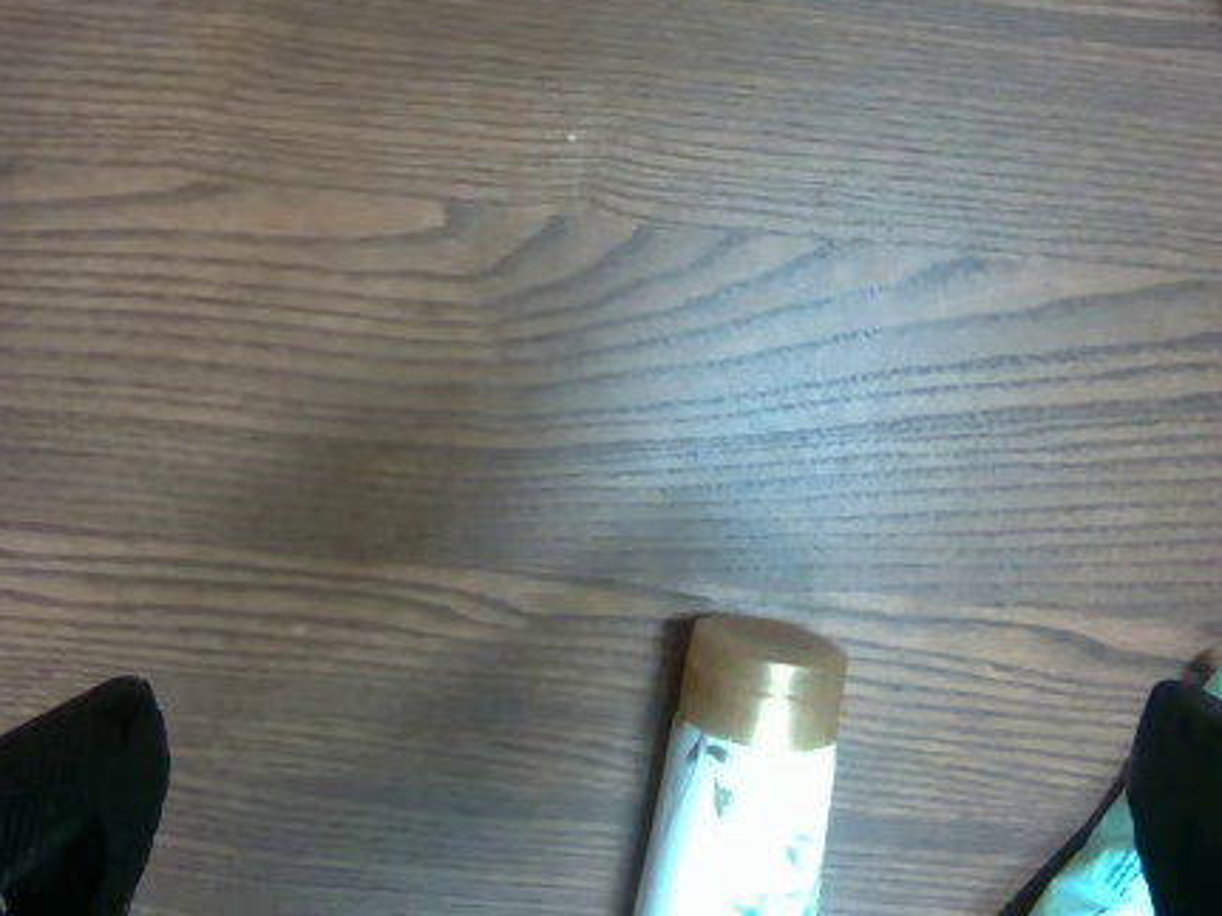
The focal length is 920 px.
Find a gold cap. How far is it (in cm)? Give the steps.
Position in the image: (761, 670)
Edges: (683, 671), (840, 694)
Size in pixels = sqrt((840 - 683)^2 + (694 - 671)^2) = 159 px
Physical size ≈ 4.6 cm
Depth = focal length * physical size / size in pixels = 920 * 4.6 / 159 = 26.6 cm
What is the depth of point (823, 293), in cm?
31.4
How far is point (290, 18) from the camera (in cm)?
31.3
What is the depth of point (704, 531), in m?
0.308
